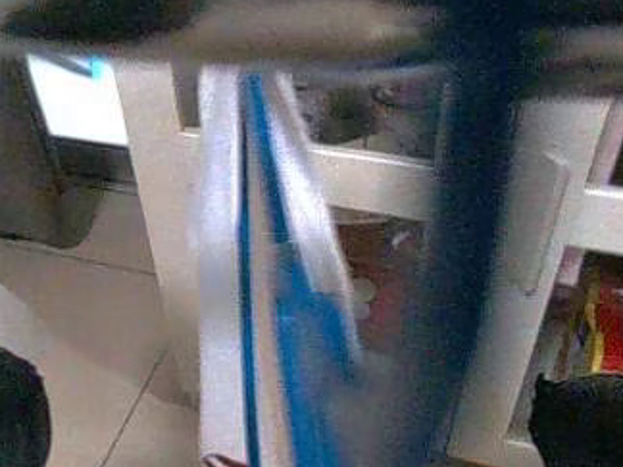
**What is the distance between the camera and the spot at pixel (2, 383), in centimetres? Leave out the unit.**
8.5

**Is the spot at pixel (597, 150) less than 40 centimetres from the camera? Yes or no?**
No

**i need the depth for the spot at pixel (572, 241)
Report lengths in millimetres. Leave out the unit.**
713

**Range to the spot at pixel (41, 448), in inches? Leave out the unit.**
3.7

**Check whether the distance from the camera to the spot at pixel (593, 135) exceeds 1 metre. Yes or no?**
No

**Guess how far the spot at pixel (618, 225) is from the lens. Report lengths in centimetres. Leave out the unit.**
69.4

